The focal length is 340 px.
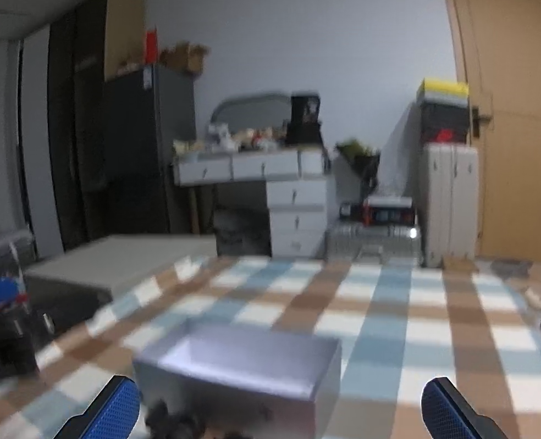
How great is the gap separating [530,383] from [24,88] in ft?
12.379

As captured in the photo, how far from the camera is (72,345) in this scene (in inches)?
16.67

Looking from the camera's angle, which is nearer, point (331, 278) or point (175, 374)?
point (175, 374)

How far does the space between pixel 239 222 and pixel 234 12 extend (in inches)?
63.76

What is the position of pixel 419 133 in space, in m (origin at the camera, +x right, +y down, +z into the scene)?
(0.945, -0.592, 2.009)

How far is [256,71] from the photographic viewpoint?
7.471ft

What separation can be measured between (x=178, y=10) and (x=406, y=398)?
9.859 feet

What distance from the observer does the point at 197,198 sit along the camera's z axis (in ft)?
7.614

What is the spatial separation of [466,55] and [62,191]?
3.237 metres

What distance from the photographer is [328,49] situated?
2.089m

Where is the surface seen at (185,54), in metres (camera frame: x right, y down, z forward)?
(-0.625, -1.245, 2.246)

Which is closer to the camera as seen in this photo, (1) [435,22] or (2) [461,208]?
(2) [461,208]

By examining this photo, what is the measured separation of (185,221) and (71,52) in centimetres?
183.4

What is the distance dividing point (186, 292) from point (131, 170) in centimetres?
181.5

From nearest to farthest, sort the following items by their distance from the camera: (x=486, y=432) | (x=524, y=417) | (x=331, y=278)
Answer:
(x=486, y=432), (x=524, y=417), (x=331, y=278)

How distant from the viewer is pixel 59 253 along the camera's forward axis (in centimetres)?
267.9

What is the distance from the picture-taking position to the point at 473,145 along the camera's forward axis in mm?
1904

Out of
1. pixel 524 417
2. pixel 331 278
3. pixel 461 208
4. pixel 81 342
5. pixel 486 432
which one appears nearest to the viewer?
pixel 486 432

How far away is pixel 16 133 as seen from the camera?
8.289 feet

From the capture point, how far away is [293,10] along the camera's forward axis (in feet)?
6.897

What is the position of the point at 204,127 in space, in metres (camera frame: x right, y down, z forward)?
(-0.497, -0.706, 2.479)

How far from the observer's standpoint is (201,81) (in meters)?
2.424
